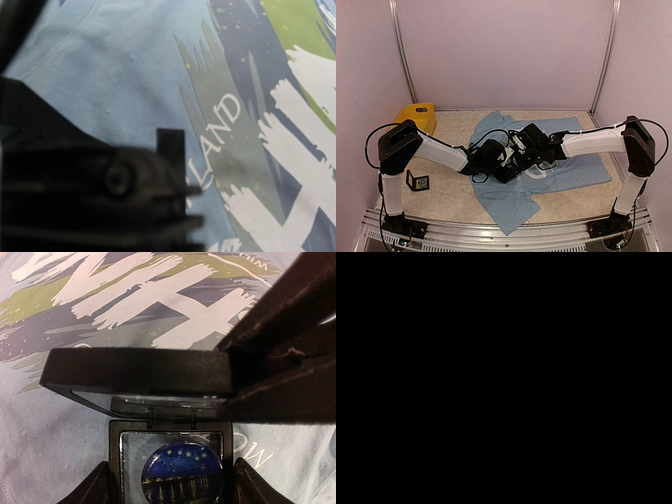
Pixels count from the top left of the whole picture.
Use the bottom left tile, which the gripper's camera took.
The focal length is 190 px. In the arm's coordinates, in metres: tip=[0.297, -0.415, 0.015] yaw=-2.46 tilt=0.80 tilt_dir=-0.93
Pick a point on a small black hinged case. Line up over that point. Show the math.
Small black hinged case: at (114, 456)
Spot straight below the gripper: (170, 470)
Gap right in the image: about -0.030 m
Gap up in the image: about 0.008 m
Image right, in the arm's axes = (cos(yaw), sin(yaw)) = (cos(-2.46), sin(-2.46)) = (-0.777, -0.630)
Image up, in the arm's axes = (-sin(yaw), cos(yaw)) = (0.630, -0.777)
Move = gap right * image right + gap up * image up = -0.030 * (-0.777, -0.630) + 0.008 * (0.630, -0.777) = (0.028, 0.013) m
Goal = tip + move = (0.297, -0.415) + (0.028, 0.013) = (0.325, -0.402) m
Distance to move = sqrt(0.028^2 + 0.013^2) = 0.031 m
Lined up already (within 0.02 m)? 0.031 >= 0.02, so no
